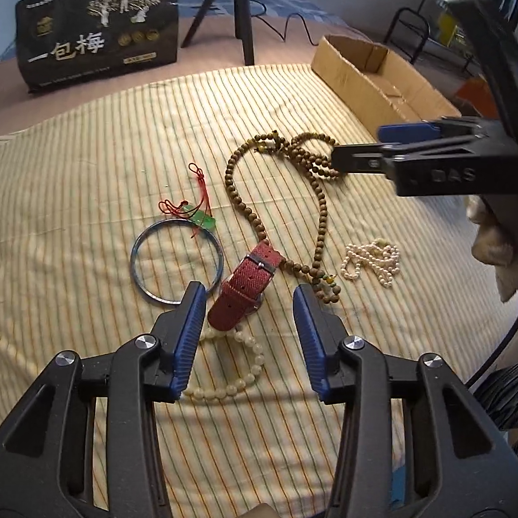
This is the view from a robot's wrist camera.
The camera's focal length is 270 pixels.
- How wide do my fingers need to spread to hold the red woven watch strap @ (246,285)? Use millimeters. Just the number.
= 21
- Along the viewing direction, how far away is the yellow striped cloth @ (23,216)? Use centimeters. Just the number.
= 19.2
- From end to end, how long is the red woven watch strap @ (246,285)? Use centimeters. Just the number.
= 6.5
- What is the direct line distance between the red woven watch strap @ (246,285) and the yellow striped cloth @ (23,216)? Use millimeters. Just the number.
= 215
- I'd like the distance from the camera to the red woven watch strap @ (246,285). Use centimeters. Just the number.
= 15.0
